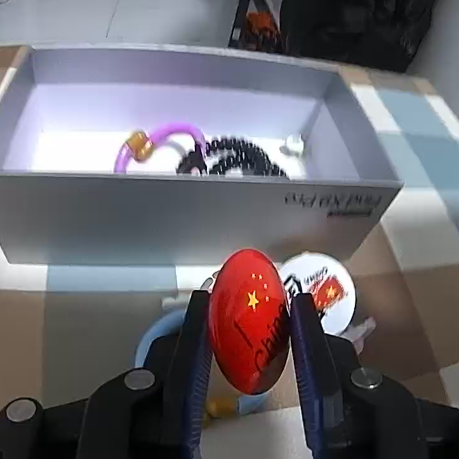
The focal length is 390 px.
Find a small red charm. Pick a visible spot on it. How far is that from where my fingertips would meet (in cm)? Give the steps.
Where the fingertips would meet: at (248, 312), depth ≈ 13.1 cm
Small red charm: at (249, 320), depth ≈ 10.6 cm
Forward = object depth - fingertip depth = 10.6 - 13.1 = -2.5 cm
Right of the fingertips ≈ 0.0 cm
Down from the fingertips ≈ -0.4 cm
Straight-line distance = √(forward² + right² + down²) = √((-2.5)² + 0.0² + (-0.4)²) = 2.5 cm
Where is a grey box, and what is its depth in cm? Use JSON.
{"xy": [72, 211], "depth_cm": 14.2}
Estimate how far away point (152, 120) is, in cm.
22.7
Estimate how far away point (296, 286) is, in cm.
17.4
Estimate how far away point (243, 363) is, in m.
0.106
